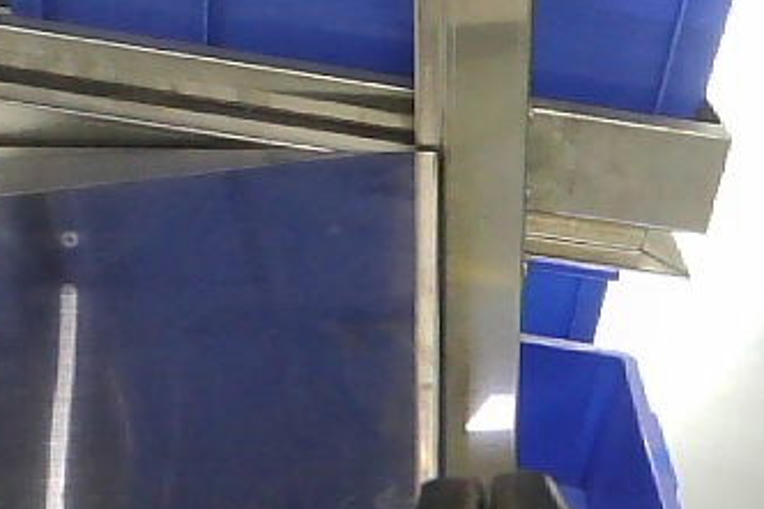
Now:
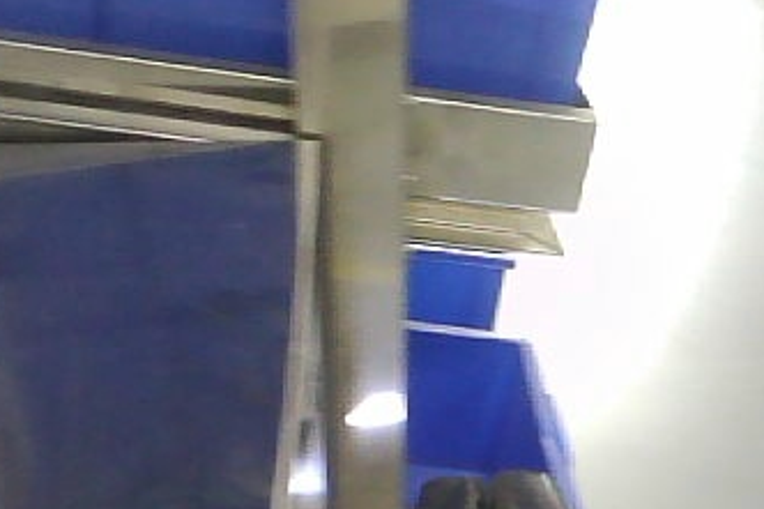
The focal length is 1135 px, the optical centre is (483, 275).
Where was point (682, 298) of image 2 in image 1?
out of view
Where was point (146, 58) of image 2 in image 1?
[265, 64]
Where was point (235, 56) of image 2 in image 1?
[350, 63]
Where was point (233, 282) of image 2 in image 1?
[357, 301]
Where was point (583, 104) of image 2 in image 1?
[713, 120]
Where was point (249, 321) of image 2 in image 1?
[376, 344]
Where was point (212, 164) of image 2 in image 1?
[330, 175]
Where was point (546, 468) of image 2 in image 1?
[645, 490]
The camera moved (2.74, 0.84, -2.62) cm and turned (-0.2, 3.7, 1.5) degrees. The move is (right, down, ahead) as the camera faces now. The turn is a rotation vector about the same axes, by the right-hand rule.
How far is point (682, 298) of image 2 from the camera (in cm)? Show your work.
Same point in image 1: out of view, so can't triangulate
Depth ≈ 218.1 cm
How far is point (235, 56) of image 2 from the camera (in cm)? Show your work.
Same point in image 1: (350, 63)
Lens distortion: small
Without the rotation = (350, 63) rotated by (0.2, -3.7, -1.5) degrees = (269, 61)
Parallax in x = 269 − 235 = 34 px
Pixels from centre = 269 − 483 = -214 px
Depth = (focal length × move right − pixels from centre × move ahead) ÷ parallax = (1135 × 2.74 − (-214) × (-2.62)) ÷ 34 = (3109.9 − 560.68) ÷ 34 = 2549.22 ÷ 34 = 75.0 cm
